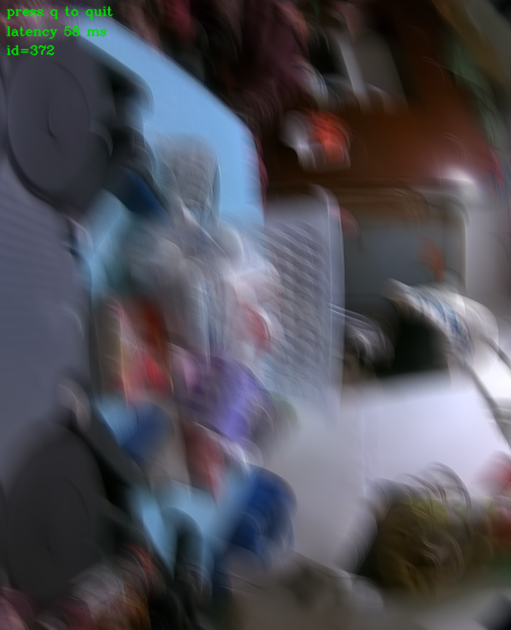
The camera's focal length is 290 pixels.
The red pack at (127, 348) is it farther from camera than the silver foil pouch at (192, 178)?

No.

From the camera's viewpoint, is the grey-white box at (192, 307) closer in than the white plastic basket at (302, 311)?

Yes.

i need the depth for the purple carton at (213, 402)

About 20.0 cm.

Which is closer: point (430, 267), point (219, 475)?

Point (219, 475).

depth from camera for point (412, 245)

About 232.1 cm.

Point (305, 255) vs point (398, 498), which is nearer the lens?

Point (305, 255).

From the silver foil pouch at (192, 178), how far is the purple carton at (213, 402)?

About 16.5 cm.

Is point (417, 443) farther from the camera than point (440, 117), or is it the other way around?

Point (440, 117).

